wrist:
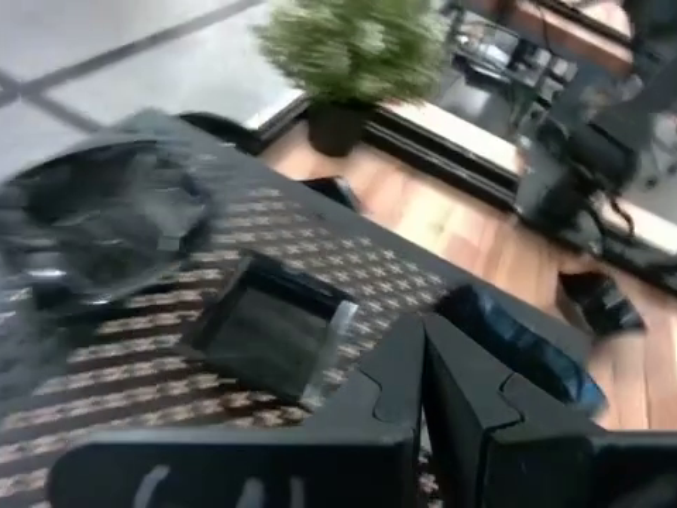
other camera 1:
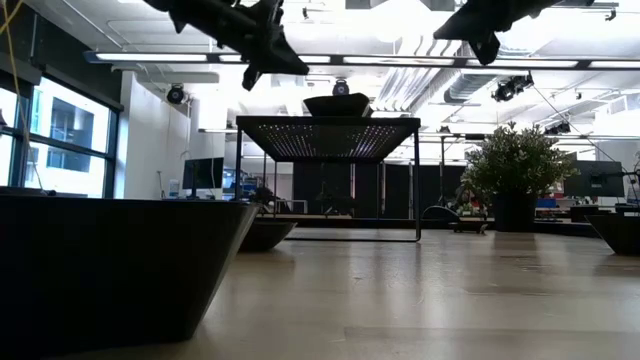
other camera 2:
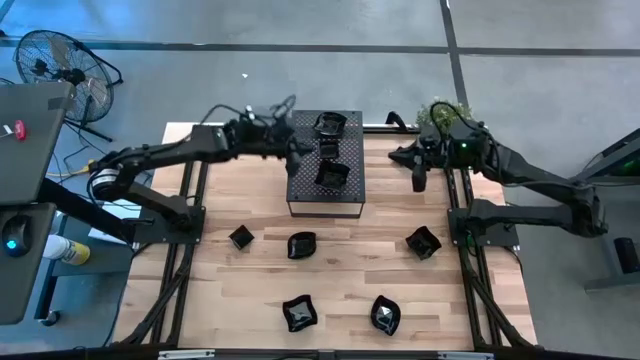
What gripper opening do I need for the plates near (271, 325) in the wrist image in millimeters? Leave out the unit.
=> 58
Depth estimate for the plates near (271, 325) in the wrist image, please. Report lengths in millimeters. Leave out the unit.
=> 207
